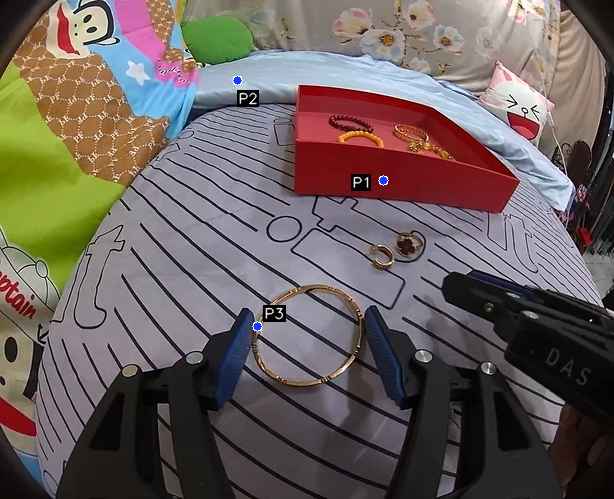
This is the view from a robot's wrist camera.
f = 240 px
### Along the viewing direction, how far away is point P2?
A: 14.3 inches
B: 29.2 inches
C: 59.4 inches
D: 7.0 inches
A: 14.3 inches

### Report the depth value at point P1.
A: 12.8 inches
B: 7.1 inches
B: 7.1 inches

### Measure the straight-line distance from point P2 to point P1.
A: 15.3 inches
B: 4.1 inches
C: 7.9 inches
A: 15.3 inches

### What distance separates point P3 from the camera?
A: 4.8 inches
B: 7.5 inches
A: 4.8 inches

